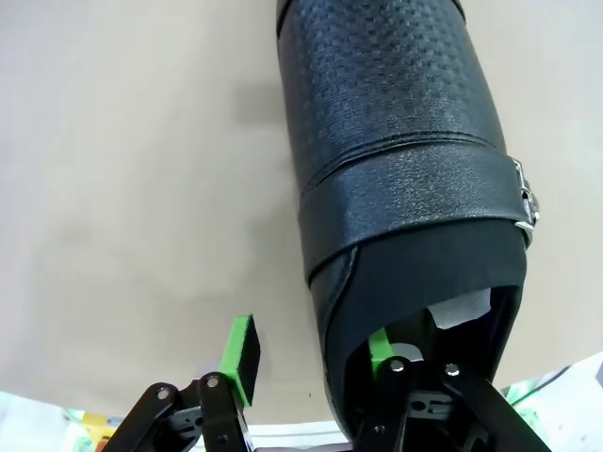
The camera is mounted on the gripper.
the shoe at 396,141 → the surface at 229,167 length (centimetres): 9.4
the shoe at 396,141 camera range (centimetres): 8.8
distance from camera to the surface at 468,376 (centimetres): 9.1
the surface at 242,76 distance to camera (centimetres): 14.6
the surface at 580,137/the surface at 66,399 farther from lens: surface at 66,399
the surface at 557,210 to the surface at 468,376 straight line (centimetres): 15.8
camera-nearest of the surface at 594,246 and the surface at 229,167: surface at 229,167
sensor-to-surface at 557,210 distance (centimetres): 18.2
